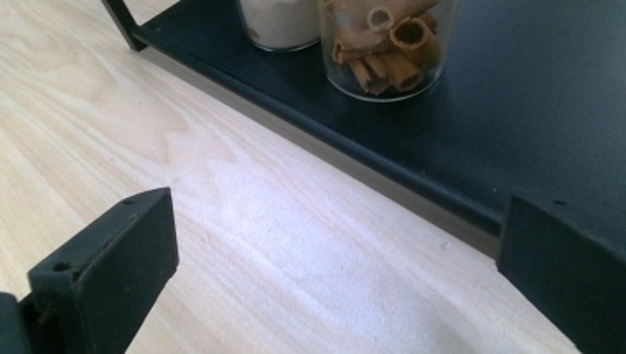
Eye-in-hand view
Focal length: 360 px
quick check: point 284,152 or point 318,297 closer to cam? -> In the depth comparison of point 284,152 and point 318,297, the closer one is point 318,297.
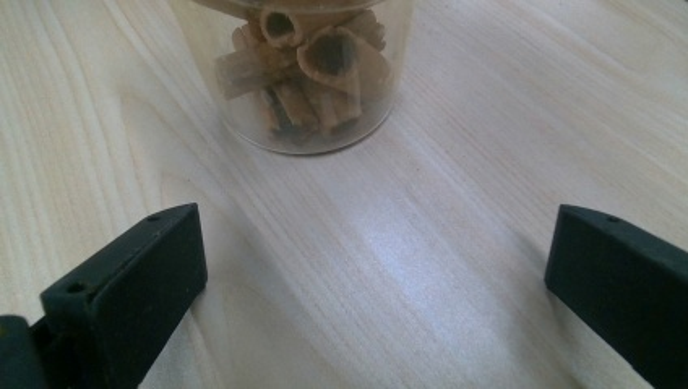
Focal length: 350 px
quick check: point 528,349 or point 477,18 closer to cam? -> In the depth comparison of point 528,349 and point 477,18, the closer one is point 528,349.
